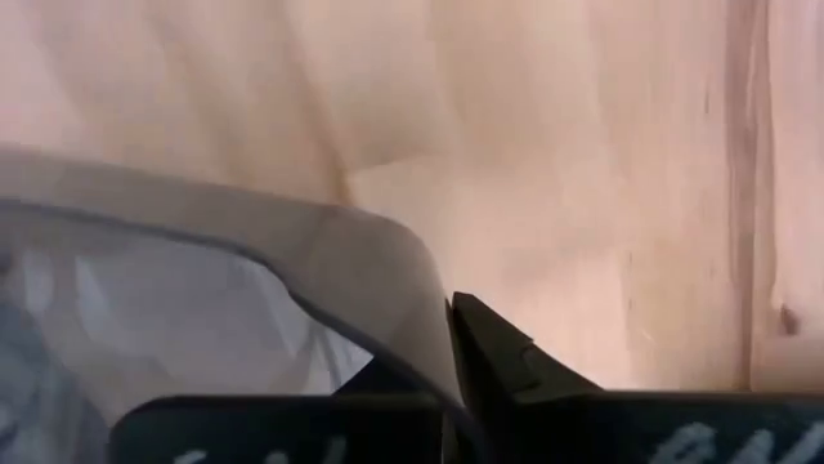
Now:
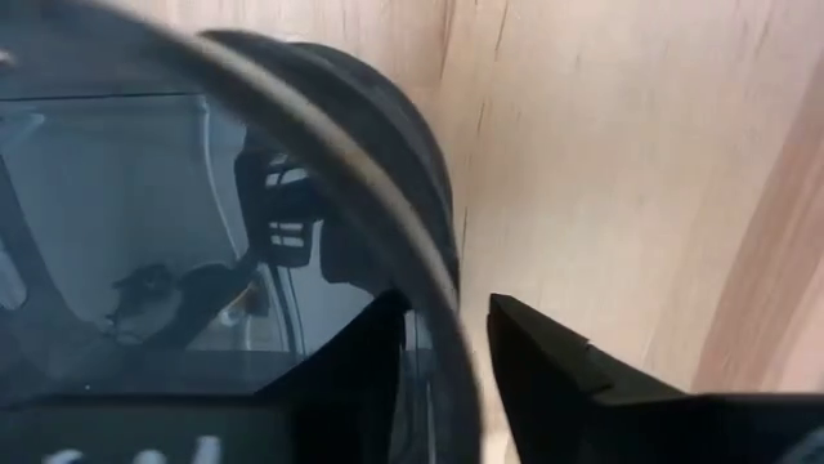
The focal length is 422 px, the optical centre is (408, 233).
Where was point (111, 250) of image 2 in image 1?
out of view
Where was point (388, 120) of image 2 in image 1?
out of view
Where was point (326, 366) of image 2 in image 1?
on the gripper
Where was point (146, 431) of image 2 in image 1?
on the gripper
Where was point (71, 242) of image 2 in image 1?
out of view
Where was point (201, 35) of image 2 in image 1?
out of view
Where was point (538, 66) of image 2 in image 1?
out of view
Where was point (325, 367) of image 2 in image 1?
on the gripper
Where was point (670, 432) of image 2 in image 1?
on the gripper
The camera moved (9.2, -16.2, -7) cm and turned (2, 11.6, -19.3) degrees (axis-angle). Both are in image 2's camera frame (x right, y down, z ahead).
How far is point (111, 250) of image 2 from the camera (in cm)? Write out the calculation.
Match in image 1: out of view, so can't triangulate
Depth ≈ 16.7 cm
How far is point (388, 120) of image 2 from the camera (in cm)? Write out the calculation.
Match in image 1: out of view, so can't triangulate
Depth ≈ 14.2 cm
